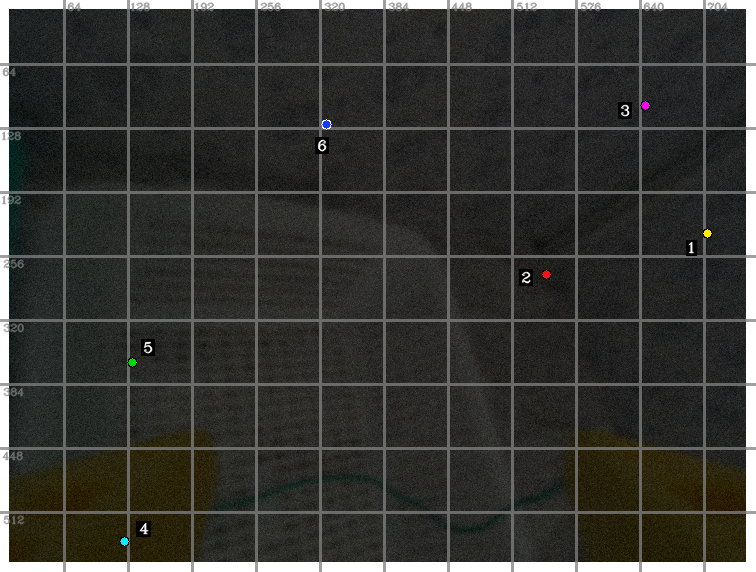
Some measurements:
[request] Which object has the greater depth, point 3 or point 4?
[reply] Point 3 is deeper.
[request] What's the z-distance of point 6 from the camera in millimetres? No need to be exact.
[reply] Looks like 366 mm.
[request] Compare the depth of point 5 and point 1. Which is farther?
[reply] That would be point 1.
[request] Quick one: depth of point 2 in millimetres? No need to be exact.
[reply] That's 659 mm.
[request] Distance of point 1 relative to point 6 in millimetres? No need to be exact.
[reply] I get 499 mm.
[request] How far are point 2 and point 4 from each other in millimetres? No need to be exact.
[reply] About 657 mm, straight-line.
